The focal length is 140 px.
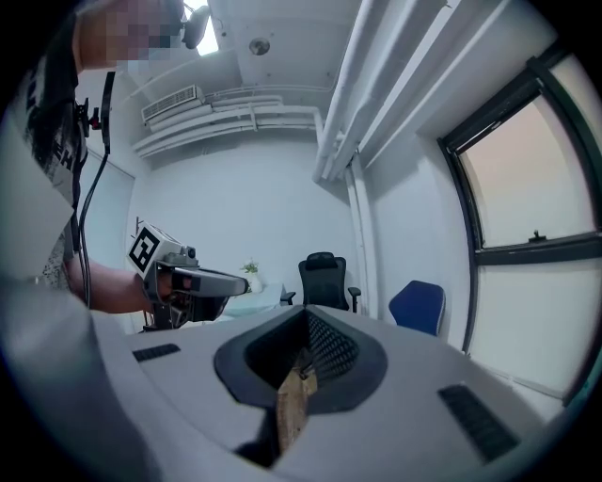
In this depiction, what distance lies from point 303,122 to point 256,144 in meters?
0.72

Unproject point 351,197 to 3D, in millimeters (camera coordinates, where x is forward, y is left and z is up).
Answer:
(1445, -506, 427)

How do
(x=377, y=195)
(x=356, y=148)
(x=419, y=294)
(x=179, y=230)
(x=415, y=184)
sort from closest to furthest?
(x=419, y=294) < (x=415, y=184) < (x=356, y=148) < (x=377, y=195) < (x=179, y=230)

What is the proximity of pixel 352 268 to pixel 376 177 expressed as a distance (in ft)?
3.58

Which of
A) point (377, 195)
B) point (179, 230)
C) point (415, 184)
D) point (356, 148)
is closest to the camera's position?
point (415, 184)

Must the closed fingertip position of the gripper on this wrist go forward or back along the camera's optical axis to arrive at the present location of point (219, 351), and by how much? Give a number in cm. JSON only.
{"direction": "back", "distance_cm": 6.5}

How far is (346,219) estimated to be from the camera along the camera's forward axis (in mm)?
1766

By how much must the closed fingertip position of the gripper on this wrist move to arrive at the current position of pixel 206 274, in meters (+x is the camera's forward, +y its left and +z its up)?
(0.066, 0.129, 0.001)

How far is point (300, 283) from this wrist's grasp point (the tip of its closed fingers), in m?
1.59

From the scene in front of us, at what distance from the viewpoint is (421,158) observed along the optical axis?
2.355ft

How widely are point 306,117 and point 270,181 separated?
3.275 ft

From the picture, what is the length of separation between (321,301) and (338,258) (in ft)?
1.65

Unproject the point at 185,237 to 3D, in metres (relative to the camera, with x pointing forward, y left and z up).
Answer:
(1.544, 1.542, -0.007)

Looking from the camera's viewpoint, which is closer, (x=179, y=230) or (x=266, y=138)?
(x=179, y=230)

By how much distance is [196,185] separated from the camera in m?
1.62

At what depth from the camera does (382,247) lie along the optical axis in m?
1.32

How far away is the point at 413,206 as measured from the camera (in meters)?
0.89

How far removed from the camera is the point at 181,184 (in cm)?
160.5

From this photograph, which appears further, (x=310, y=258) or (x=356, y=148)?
(x=310, y=258)

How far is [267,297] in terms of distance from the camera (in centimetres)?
112.5

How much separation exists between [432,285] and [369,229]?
722 millimetres

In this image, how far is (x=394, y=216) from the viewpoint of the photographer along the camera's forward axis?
3.635ft

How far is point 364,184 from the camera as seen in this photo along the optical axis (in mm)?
1271

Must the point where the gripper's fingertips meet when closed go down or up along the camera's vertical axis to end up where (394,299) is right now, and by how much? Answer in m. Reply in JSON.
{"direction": "down", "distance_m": 0.385}

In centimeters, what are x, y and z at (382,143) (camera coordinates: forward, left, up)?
(108.3, -73.0, 87.2)

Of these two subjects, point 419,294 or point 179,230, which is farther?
point 179,230

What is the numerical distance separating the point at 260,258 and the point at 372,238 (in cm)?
121.7
